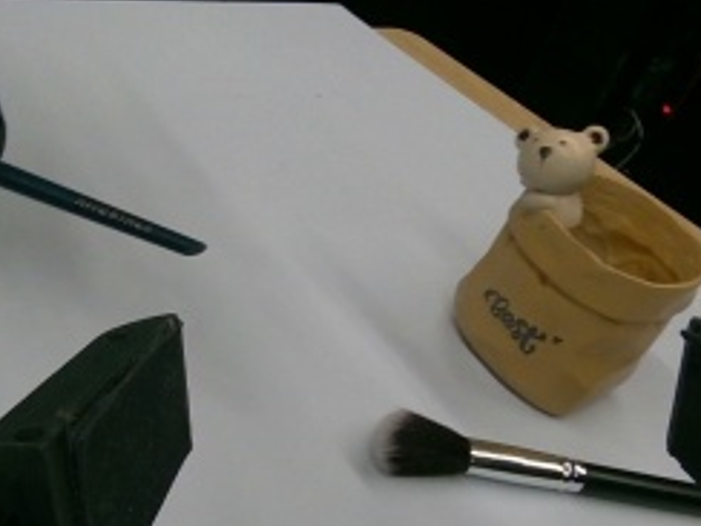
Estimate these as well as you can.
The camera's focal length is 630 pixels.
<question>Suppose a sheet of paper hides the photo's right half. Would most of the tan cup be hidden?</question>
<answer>yes</answer>
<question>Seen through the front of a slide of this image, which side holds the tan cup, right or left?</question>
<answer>right</answer>
